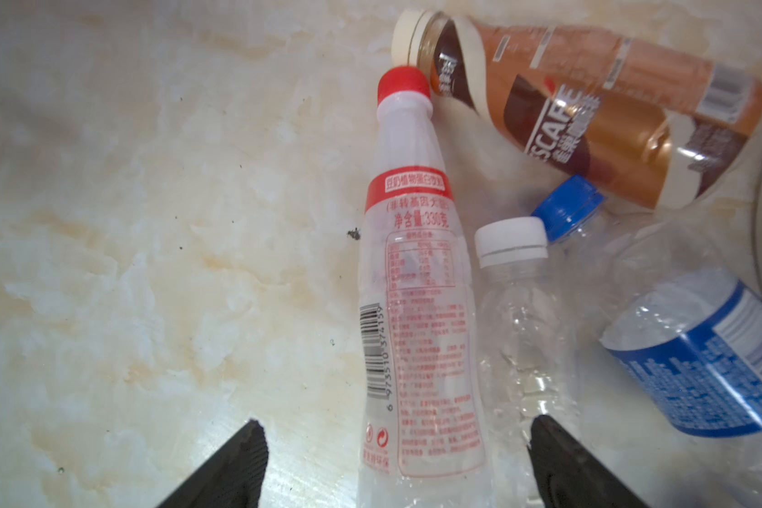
Give the depth of the barcode at 726,95 relative to the camera.
(A) 2.9 centimeters
(B) 5.8 centimeters
(C) 11.6 centimeters
Answer: (C)
how long is the barcode at 726,95
(A) 9.6 centimeters
(B) 4.5 centimeters
(C) 2.1 centimeters
(D) 20.3 centimeters
Answer: (C)
